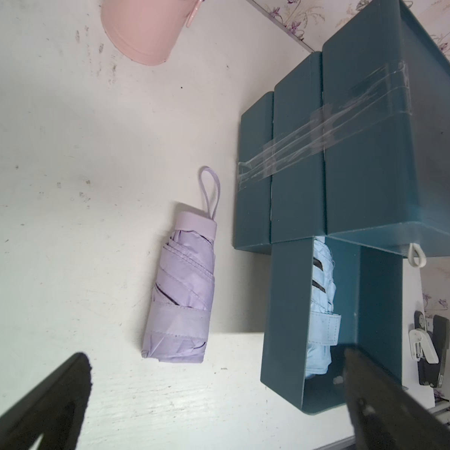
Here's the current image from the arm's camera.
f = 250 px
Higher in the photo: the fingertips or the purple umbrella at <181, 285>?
The purple umbrella at <181, 285>.
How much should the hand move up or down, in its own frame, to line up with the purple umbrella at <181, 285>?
9.6 cm down.
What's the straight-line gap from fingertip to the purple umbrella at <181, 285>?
19.0 cm.
